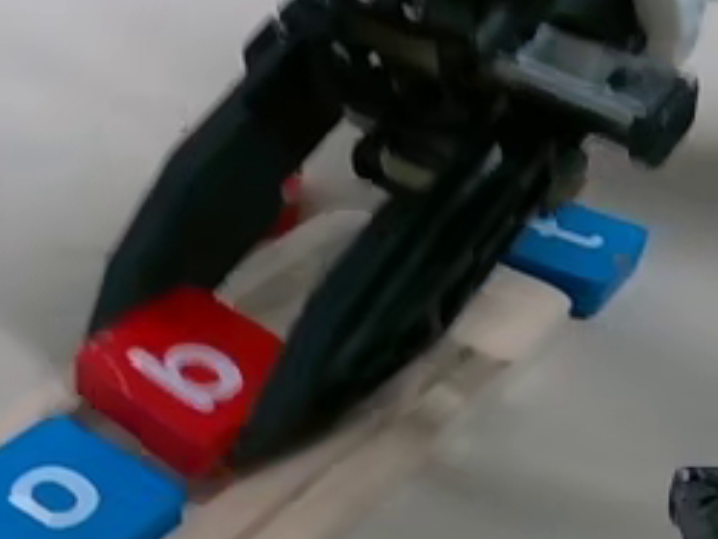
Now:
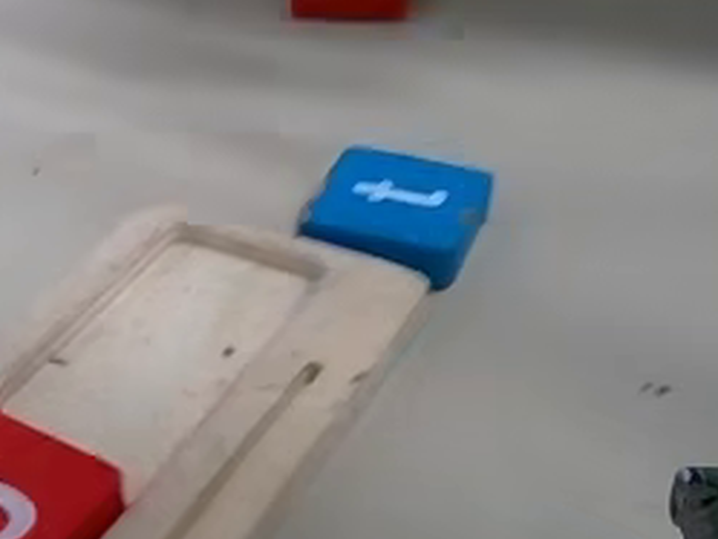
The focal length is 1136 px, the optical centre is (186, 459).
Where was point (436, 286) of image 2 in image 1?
[578, 315]
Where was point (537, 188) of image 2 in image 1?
[687, 252]
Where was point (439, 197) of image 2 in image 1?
[597, 241]
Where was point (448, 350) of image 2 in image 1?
[582, 366]
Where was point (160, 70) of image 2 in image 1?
hidden
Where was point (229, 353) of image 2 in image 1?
hidden
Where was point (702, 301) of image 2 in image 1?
out of view
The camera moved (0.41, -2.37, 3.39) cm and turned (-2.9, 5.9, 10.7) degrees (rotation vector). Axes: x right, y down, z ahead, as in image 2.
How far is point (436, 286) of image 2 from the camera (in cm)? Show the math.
Same point in image 1: (578, 315)
Lens distortion: small
With the camera's turn undone = (578, 315) rotated by (2.9, -5.9, -10.7) degrees = (417, 203)
Disparity in y = 203 − 286 = -83 px
Pixels from centre = 203 − 459 = -256 px
Depth = (focal length × move down − pixels from centre × move ahead) / disparity = (1136 × (-2.37) − (-256) × 3.39) / (-83) = (-2692.32 − (-867.84)) / (-83) = -1824.48 / (-83) = 22.0 cm
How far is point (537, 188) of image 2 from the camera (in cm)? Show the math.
Same point in image 1: (687, 252)
Lens distortion: small
With the camera's turn undone = (687, 252) rotated by (2.9, -5.9, -10.7) degrees = (508, 124)
Disparity in y = 124 − 188 = -64 px
Pixels from centre = 124 − 459 = -335 px
Depth = (focal length × move down − pixels from centre × move ahead) / disparity = (1136 × (-2.37) − (-335) × 3.39) / (-64) = (-2692.32 − (-1135.65)) / (-64) = -1556.67 / (-64) = 24.3 cm
